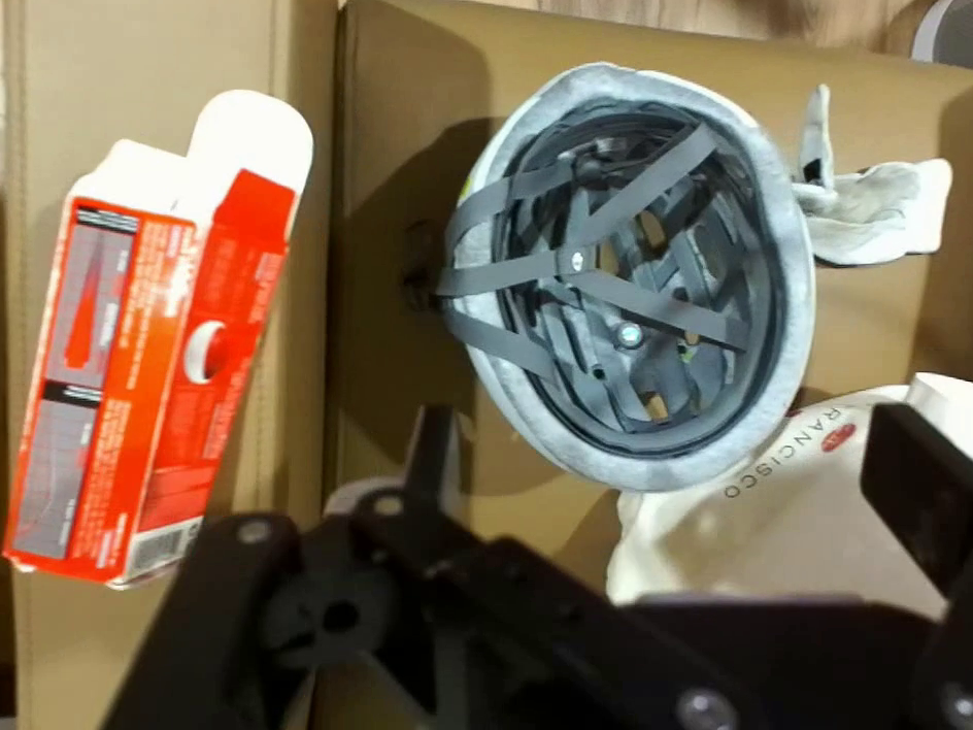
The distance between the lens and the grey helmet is 50.8 cm.
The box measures 7.2 cm across.
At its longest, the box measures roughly 18.0 cm.
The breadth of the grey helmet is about 21.8 cm.
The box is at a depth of 25.1 cm.
